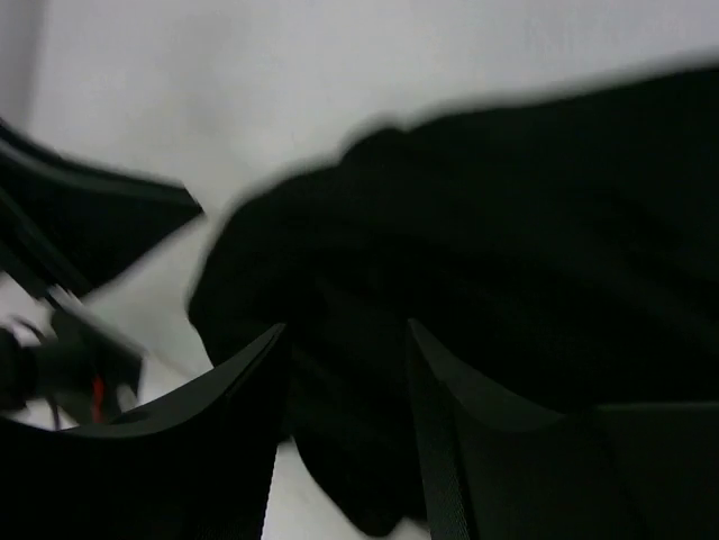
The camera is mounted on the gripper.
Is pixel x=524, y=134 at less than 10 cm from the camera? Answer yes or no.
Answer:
No.
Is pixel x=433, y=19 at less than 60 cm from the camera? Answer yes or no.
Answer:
Yes.
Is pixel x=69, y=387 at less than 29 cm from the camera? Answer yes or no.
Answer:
No.
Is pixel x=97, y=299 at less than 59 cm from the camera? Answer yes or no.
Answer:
Yes.
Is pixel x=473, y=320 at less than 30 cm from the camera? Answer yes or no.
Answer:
Yes.
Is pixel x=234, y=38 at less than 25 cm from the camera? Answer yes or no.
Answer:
No.
